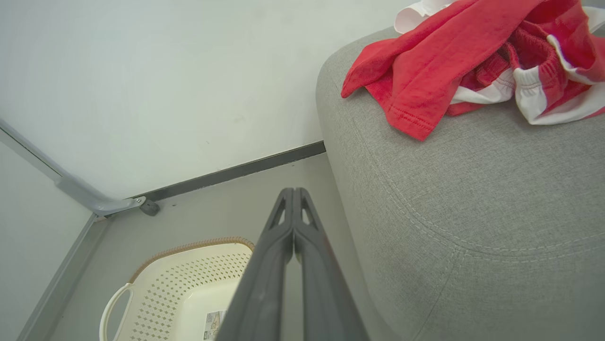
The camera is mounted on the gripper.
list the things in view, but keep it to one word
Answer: Laundry
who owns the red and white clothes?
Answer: can't tell from the photo
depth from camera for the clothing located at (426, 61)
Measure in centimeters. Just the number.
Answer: 23.3
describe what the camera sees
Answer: A gripper points down between a grey upholstered seat with red and white clothes on it and a cream plastic basket on a grey floor by a white wall.
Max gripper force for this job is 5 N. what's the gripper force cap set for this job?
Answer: 5 N
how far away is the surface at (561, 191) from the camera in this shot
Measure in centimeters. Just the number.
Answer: 17.2
